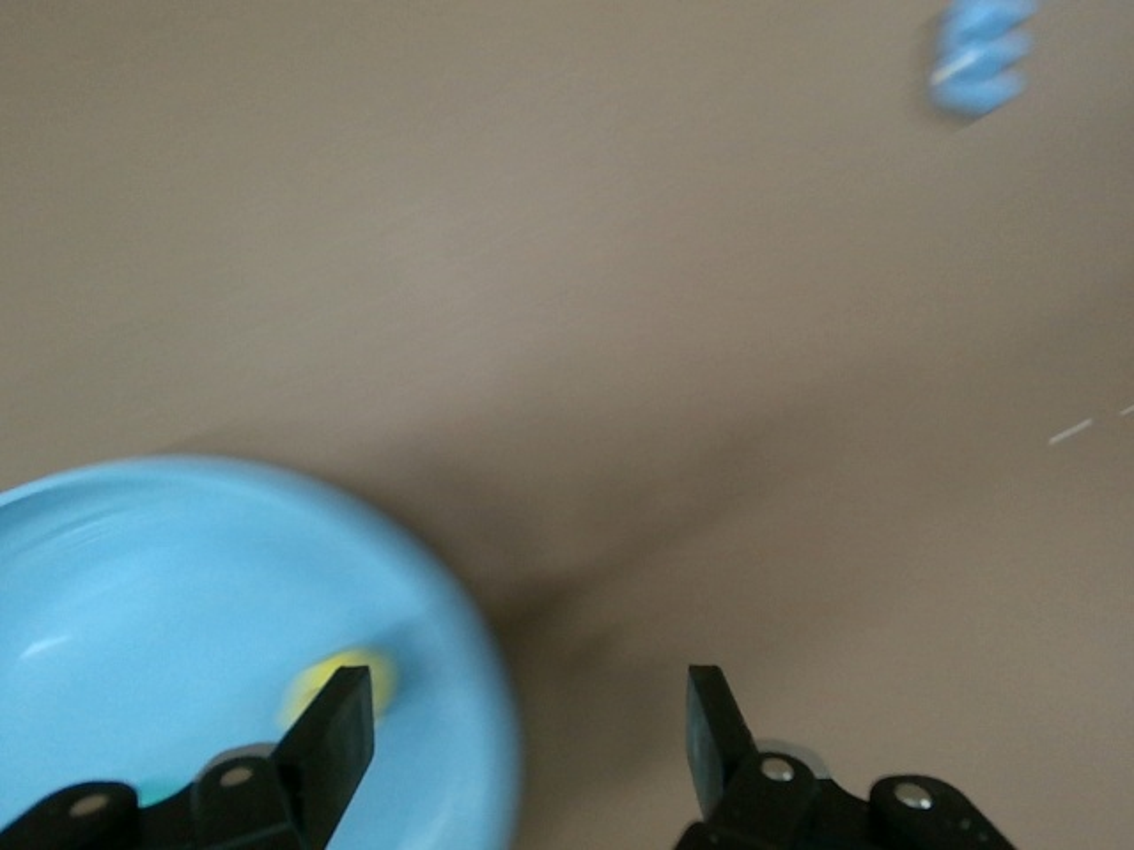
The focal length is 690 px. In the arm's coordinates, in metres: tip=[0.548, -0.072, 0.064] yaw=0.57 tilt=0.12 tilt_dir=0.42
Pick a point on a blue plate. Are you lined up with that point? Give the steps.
Blue plate: pixel (174, 588)
Spot straight below the gripper: (517, 590)
Gap right in the picture ≈ -0.108 m
Gap up in the picture ≈ 0.009 m
Picture right, in the arm's axes = (cos(yaw), sin(yaw)) = (cos(0.57), sin(0.57)) = (0.842, 0.540)
Picture up, in the arm's axes = (-sin(yaw), cos(yaw)) = (-0.540, 0.842)
Move = gap right × picture right + gap up × picture up = -0.108 × (0.842, 0.540) + 0.009 × (-0.540, 0.842) = (-0.096, -0.051) m
Goal = tip + move = (0.548, -0.072) + (-0.096, -0.051) = (0.452, -0.123) m
Distance to move = √((-0.096)² + (-0.051)²) = 0.109 m
Lined up (within 0.02 m)? 0.109 ≥ 0.02, so no
